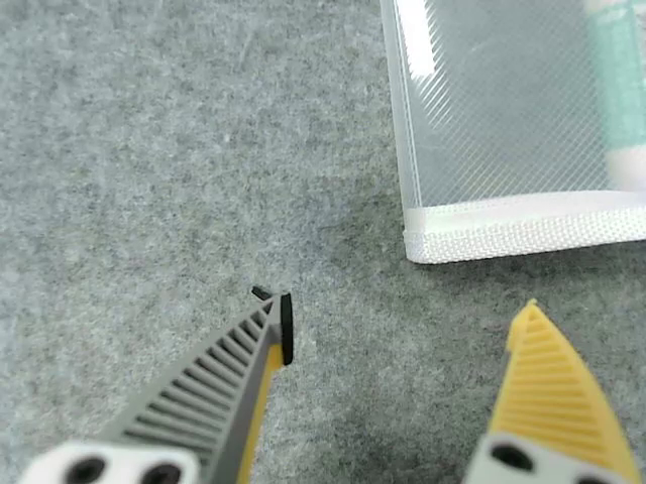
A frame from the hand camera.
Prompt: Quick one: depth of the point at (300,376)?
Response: 16.7 centimeters

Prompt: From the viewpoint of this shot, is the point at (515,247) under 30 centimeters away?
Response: yes

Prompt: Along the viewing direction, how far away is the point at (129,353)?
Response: 16.2 centimeters

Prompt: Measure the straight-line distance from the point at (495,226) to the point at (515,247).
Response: 1.0 centimeters

